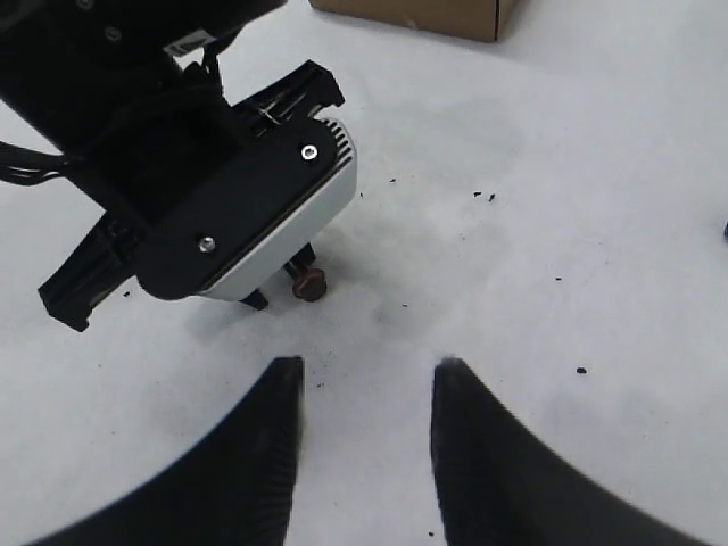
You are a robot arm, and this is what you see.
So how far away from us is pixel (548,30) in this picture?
390mm.
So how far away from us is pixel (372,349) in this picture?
296mm.
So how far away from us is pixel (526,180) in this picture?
334mm.
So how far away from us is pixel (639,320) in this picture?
285mm.
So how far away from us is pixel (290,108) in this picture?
261mm.
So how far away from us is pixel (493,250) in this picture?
314mm.
